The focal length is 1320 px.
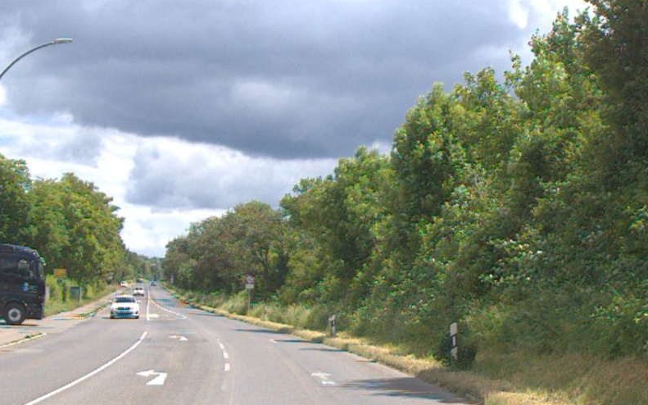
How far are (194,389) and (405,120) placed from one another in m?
32.0

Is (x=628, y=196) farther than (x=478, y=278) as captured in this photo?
No

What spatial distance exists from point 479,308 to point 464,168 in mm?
20387

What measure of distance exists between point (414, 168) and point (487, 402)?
108 feet

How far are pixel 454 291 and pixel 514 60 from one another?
37.0 ft

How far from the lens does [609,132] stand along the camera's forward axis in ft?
95.2

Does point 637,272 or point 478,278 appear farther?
point 478,278

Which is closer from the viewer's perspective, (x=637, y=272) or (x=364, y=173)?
(x=637, y=272)

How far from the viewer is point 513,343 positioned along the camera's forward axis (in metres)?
26.7

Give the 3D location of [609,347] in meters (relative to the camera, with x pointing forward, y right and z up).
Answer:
(19.64, 4.31, -2.07)

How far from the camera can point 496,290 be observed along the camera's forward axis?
31.4 meters

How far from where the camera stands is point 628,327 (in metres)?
18.4

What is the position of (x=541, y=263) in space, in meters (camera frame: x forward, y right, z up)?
(27.42, 4.55, -1.21)

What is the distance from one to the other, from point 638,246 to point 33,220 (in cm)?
6078

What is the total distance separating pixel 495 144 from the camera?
142 ft

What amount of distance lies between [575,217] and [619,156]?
243 centimetres

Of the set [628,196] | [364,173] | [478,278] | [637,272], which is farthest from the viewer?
[364,173]

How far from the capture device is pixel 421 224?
166ft

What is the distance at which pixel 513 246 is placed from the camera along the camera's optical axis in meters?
30.5

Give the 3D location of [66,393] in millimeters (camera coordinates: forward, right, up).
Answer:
(21342, -4120, -2926)

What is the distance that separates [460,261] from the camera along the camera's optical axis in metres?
35.0

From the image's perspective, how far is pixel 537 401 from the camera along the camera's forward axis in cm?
1711

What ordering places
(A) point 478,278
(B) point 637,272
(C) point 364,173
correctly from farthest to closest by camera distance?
(C) point 364,173 → (A) point 478,278 → (B) point 637,272
